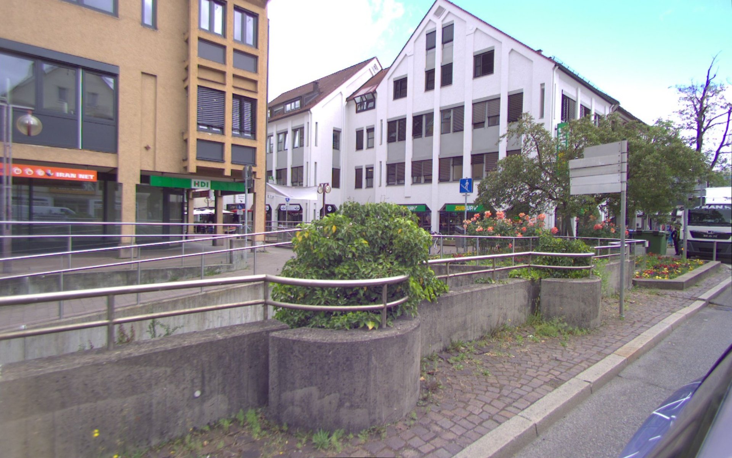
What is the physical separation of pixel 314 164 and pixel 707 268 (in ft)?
86.3

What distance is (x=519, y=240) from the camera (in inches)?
549

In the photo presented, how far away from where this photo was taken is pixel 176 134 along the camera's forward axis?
13.8 m

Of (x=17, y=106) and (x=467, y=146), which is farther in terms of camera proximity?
(x=467, y=146)

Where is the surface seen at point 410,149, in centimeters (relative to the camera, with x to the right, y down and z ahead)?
(373, -556, 2890)

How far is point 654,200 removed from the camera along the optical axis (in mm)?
14715

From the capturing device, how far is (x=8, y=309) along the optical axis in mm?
8369

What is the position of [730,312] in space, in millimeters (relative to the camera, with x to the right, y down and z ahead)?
(6800, 1552, 6972)

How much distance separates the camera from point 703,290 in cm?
845

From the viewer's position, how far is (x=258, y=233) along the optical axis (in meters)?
9.65

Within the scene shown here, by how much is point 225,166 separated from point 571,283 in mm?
12418

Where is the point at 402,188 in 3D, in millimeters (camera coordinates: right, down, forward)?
(3224, -2728, 29508)

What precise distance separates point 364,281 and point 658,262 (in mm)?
9659

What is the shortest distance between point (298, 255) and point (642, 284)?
29.4ft

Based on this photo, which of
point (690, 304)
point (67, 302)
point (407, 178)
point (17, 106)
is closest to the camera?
point (690, 304)

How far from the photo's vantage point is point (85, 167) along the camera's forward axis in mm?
13007

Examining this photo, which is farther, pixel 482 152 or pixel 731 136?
pixel 731 136

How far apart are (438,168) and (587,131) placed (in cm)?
1358

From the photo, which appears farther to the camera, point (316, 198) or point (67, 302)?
point (316, 198)

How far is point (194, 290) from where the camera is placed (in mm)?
9527

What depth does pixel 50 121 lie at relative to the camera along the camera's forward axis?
11.7m

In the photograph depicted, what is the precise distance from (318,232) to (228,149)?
1200 centimetres

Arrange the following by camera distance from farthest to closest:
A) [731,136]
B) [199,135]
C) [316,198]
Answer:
[731,136], [316,198], [199,135]
